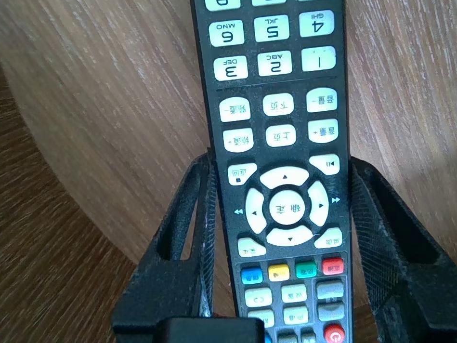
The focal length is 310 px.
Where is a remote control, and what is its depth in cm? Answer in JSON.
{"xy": [269, 37], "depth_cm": 9.8}
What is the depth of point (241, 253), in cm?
11.5
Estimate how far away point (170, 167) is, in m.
0.150
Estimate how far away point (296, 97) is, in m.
0.102
